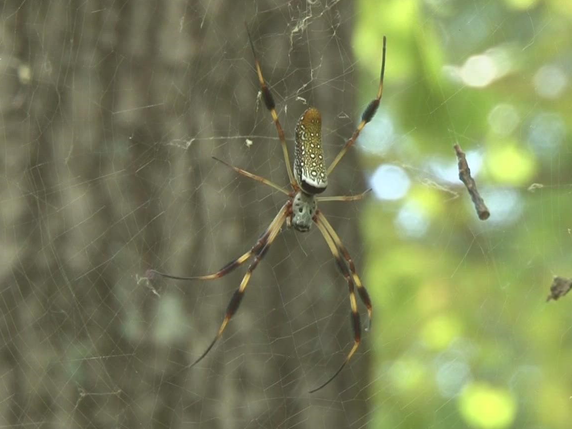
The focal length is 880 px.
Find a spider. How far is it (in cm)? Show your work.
Pixel: (301, 206)
Endpoints: (310, 390), (385, 39)
Size in the image = √((385 − 310)² + (390 − 39)²) = 359 px
Real size ≈ 10.1 cm
Distance from the camera = focal length × real size / size in the image = 880 × 10.1 / 359 = 24.8 cm
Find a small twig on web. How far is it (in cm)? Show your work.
Pixel: (470, 184)
Endpoints: (454, 144), (485, 218)
Size in the image = √((485 − 454)² + (218 − 144)²) = 80 px
Real size ≈ 2.4 cm
Distance from the camera = focal length × real size / size in the image = 880 × 2.4 / 80 = 26.4 cm
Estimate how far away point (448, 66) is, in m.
0.29
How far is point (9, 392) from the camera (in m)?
0.21
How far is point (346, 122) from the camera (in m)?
0.25
